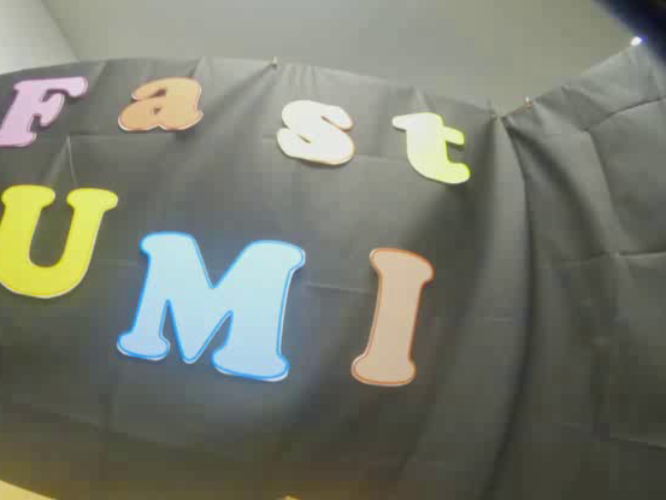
- does the camera sit more than 20 in from pixel (336, 498)
- yes
- Work out how far pixel (440, 180) is from the camera's viewpoint. Measure in inches. Use a full sentence.
- The distance from the camera to pixel (440, 180) is 40.6 in.
- Which sits closer to the camera, pixel (252, 429) or pixel (371, 335), in this frame? Use a full sentence.
- Measured from the camera, the closer of pixel (252, 429) and pixel (371, 335) is pixel (252, 429).
- distance from camera to pixel (359, 62), in inches? Use a full sentence.
- Pixel (359, 62) appears at a camera distance of 78.4 in.
- distance camera pixel (124, 334)
Measure in inches. Use a full sentence.
- The camera sees pixel (124, 334) at a depth of 27.1 in.
